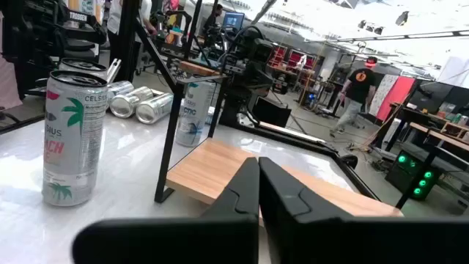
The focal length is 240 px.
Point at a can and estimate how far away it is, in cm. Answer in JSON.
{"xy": [77, 90], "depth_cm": 24.2}
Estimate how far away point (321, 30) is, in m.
4.424
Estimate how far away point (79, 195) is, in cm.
29.1
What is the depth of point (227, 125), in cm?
76.3
